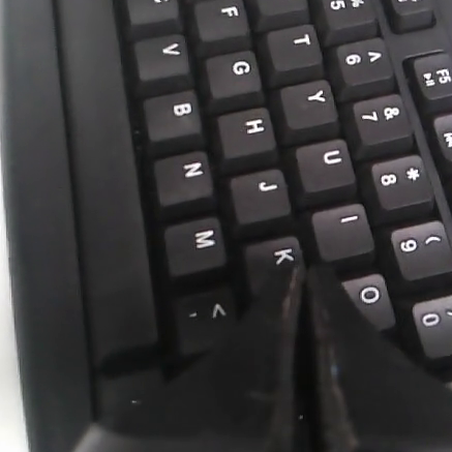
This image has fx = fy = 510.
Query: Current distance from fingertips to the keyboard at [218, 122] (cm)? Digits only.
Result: 6.0
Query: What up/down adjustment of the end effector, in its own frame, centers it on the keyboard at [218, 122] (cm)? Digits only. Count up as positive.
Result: 4.1
